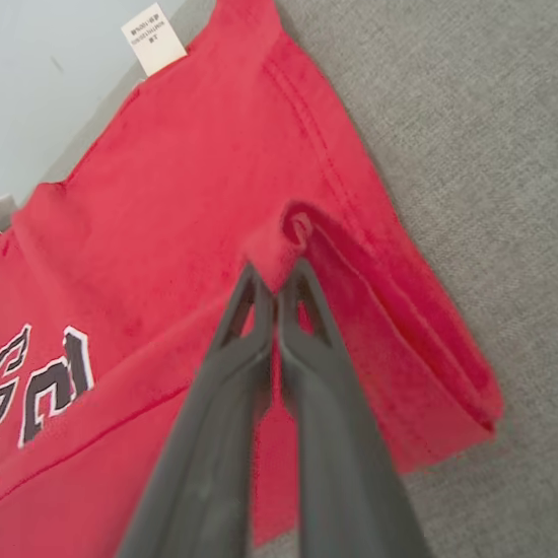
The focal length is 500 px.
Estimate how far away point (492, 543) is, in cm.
11.7
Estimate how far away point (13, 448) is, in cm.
24.8
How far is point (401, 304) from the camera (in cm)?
13.7
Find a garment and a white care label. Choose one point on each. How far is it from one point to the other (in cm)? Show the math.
Garment: at (224, 178), depth: about 21.3 cm
White care label: at (147, 30), depth: about 27.8 cm
Gap across the image: about 10.8 cm
Depth gap = 27.8 - 21.3 = 6.5 cm
Straight-line distance = sqrt(gap across the image^2 + depth gap^2) = sqrt(10.8^2 + 6.5^2) = 12.6 cm
